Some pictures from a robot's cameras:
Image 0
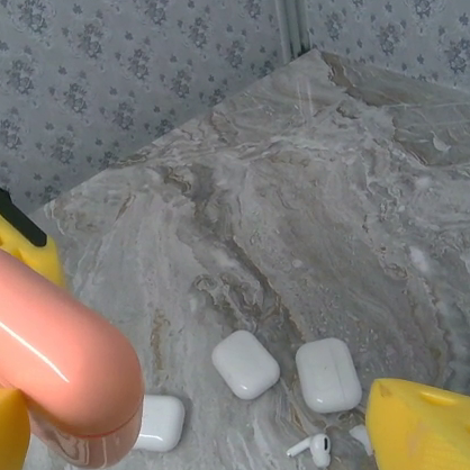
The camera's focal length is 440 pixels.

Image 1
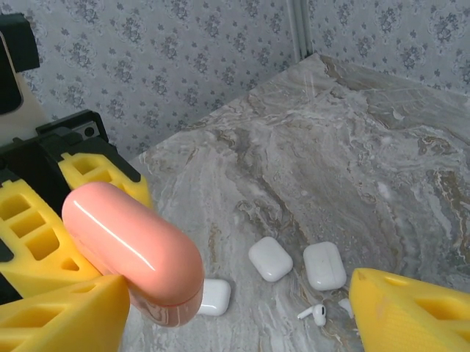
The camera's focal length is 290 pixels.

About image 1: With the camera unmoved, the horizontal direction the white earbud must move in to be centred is left.
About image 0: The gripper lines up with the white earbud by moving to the right.
